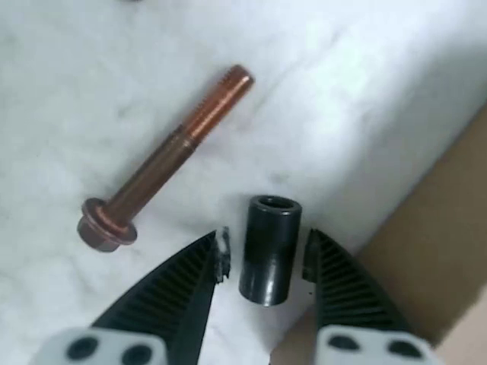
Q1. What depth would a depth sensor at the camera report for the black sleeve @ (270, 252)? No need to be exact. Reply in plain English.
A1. I'd say 12cm.

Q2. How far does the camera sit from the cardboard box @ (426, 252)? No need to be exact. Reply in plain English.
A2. 10cm.

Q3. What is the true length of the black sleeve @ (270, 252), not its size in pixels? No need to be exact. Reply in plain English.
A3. Best guess, 4cm.

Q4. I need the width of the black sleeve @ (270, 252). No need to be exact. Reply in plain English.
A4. Maybe 2cm.

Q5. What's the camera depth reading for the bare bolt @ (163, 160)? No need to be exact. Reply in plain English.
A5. Around 11cm.

